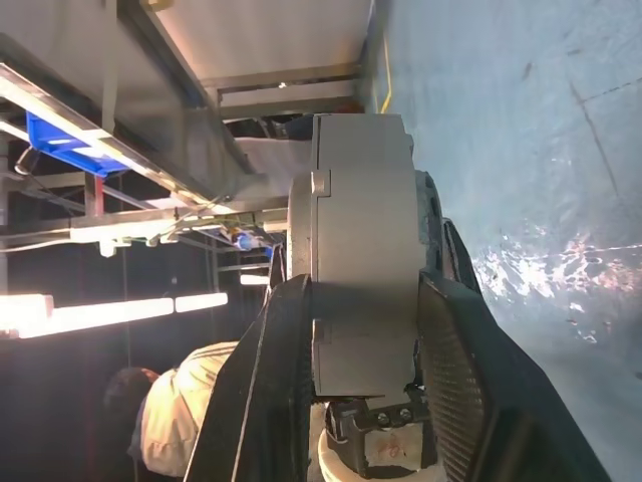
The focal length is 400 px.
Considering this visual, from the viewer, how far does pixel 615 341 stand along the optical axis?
0.19 meters

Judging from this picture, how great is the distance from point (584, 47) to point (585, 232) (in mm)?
94

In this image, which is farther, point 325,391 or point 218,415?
point 325,391

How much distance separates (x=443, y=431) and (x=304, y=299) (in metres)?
0.04

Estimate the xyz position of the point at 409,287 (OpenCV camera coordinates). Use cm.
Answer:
(2.1, 1.1, 9.1)

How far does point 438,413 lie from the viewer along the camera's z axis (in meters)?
0.08

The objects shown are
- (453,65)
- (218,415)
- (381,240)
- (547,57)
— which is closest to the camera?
(218,415)

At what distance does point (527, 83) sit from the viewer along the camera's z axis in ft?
0.83

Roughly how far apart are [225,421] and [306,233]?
5.2cm

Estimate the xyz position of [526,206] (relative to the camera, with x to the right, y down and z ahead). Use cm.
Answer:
(14.0, -2.3, 26.5)

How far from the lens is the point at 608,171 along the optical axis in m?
0.19

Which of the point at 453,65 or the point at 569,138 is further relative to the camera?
the point at 453,65

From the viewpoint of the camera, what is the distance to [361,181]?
9.7cm

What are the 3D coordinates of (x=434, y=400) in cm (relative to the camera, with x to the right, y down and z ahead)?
(2.4, 3.3, 8.2)

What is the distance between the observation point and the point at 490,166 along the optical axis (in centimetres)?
31.4

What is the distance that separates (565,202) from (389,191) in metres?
0.18

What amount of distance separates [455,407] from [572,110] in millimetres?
206

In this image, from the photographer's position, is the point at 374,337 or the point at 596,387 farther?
the point at 596,387

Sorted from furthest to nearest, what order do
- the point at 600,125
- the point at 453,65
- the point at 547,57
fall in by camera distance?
the point at 453,65
the point at 547,57
the point at 600,125

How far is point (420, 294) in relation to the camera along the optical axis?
3.55 inches

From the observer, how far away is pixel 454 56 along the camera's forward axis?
366mm

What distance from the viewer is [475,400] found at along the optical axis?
6.3 centimetres
